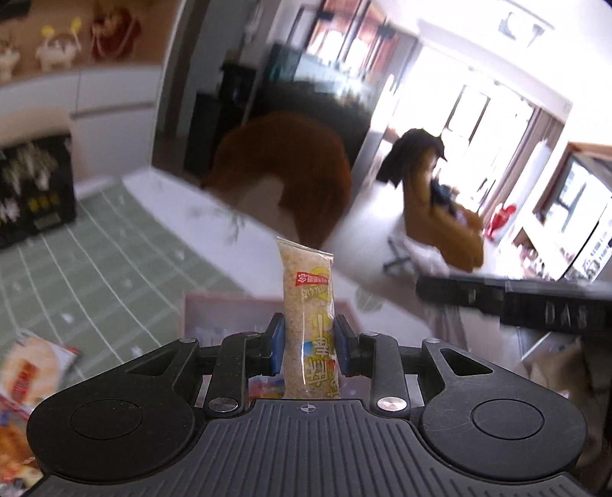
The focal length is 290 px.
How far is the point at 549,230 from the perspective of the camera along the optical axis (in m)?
2.521

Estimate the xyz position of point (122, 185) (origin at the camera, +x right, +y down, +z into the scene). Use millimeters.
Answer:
(-364, -133, 472)

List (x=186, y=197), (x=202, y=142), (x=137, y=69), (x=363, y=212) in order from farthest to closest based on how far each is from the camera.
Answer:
1. (x=363, y=212)
2. (x=202, y=142)
3. (x=137, y=69)
4. (x=186, y=197)

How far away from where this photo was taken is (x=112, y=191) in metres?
0.453

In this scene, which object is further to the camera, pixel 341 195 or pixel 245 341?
pixel 341 195

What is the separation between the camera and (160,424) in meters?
0.049

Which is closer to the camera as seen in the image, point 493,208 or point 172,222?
point 172,222

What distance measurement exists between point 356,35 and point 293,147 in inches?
114.17

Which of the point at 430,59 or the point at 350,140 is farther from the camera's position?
the point at 430,59

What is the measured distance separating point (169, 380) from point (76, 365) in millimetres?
267

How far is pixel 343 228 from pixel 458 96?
10.858ft

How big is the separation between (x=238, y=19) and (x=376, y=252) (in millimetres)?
2436

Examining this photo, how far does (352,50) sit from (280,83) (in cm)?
161.9

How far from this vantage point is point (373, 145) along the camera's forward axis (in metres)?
2.048

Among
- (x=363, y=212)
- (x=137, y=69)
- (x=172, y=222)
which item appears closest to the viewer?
(x=172, y=222)

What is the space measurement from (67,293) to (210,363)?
0.329m

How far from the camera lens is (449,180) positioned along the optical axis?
3747 mm

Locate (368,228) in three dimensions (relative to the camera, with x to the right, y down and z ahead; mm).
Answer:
(568, -212, 2560)

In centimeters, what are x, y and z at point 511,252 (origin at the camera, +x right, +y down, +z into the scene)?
(276.4, 0.1, 314.4)

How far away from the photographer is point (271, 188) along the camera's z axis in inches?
38.28

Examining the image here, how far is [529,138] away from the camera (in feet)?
10.144

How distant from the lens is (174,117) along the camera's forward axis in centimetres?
269.7

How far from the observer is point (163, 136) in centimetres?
268.9
